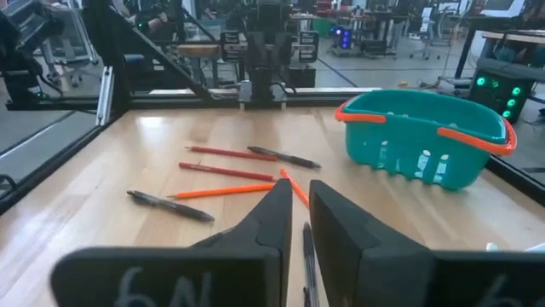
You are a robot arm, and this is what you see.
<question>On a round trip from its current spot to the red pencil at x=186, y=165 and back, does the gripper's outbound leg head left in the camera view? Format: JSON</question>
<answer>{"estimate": "yes"}</answer>
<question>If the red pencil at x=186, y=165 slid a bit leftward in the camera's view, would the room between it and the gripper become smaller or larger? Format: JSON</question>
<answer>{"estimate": "larger"}</answer>
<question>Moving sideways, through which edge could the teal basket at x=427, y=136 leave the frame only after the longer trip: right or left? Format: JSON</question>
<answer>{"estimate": "left"}</answer>
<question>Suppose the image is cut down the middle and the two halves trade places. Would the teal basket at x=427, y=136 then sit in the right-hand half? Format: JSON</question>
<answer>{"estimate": "no"}</answer>
